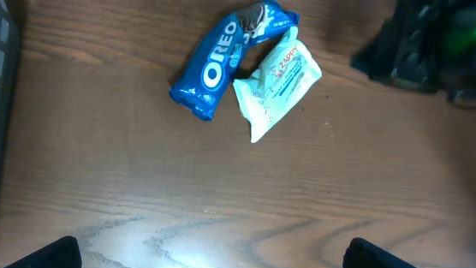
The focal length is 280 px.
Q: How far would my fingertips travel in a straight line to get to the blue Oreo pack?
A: About 296 mm from the blue Oreo pack.
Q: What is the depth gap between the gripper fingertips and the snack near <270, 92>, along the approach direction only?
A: Estimated 247 mm.
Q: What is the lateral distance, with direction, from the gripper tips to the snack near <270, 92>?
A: 69 mm to the right, approximately.
